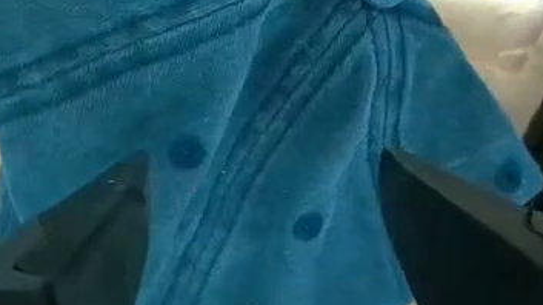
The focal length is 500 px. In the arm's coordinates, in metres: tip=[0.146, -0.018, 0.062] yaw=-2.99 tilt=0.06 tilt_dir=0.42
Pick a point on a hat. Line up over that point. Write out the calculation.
Hat: pixel (220, 110)
Spot straight below the gripper: (275, 110)
Offset right in the picture ≈ -0.016 m
Offset up in the picture ≈ 0.002 m
Picture right, in the arm's axes = (cos(yaw), sin(yaw)) = (cos(-2.99), sin(-2.99)) = (-0.989, -0.151)
Picture up, in the arm's axes = (-sin(yaw), cos(yaw)) = (0.151, -0.989)
Move = offset right × picture right + offset up × picture up = -0.016 × (-0.989, -0.151) + 0.002 × (0.151, -0.989) = (0.016, 0.000) m
New position = tip + move = (0.146, -0.018) + (0.016, 0.000) = (0.162, -0.018) m
Length of the move = √(0.016² + 0.000²) = 0.016 m
Lined up before the move (within 0.02 m)? 0.016 < 0.02, so yes
